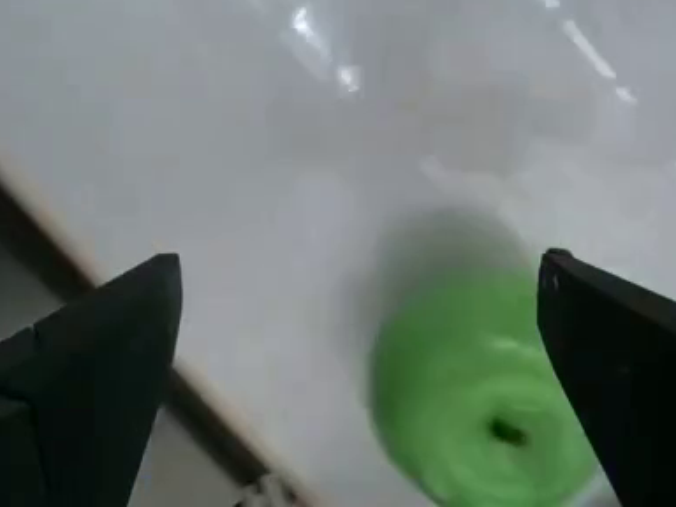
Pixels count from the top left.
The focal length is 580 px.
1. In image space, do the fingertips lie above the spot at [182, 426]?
yes
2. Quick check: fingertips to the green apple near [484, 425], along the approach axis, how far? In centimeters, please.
4.2 centimeters
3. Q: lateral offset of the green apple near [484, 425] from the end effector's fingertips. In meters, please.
0.040 meters right
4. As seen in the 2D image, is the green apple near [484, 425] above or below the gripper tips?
below
